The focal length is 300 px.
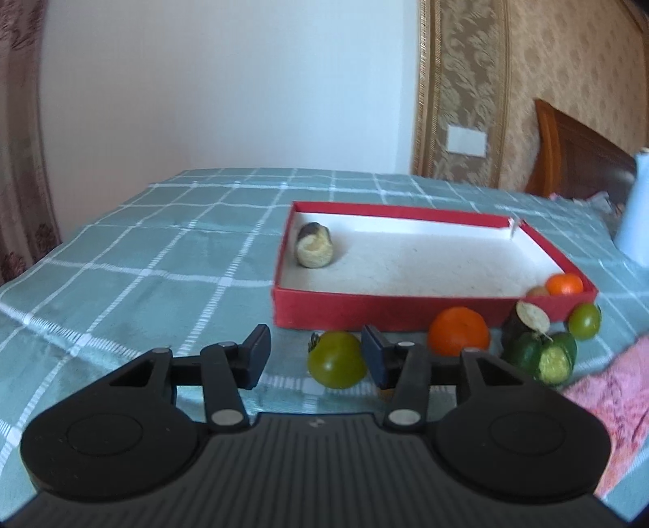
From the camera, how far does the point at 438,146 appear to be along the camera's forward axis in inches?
33.72

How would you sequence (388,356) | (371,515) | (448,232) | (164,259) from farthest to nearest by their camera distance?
(448,232)
(164,259)
(388,356)
(371,515)

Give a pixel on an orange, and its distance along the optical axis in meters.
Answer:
(565,284), 0.212 meters

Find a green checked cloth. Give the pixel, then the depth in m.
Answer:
(142, 252), 0.304 m

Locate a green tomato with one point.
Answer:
[337, 360]

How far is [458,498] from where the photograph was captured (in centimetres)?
3.5

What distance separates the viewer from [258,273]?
0.28m

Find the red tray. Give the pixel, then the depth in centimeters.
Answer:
(365,315), 19.8 centimeters

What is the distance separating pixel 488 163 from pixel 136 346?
1124 millimetres

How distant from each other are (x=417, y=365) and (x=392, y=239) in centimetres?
27.4

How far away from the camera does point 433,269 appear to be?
292 mm

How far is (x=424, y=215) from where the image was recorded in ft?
1.19

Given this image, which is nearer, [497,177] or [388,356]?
[388,356]

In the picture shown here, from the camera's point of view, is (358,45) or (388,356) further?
(358,45)

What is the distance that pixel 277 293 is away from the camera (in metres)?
0.19

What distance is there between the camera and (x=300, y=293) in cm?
19.1

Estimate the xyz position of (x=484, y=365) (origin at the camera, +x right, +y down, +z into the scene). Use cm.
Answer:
(5.4, 3.4, 8.1)

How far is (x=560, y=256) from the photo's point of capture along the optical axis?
0.27 meters

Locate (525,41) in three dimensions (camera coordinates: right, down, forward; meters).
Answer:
(0.859, -0.887, 0.768)

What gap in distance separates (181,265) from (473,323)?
10.42 inches

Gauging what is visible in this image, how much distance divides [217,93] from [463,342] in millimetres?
865
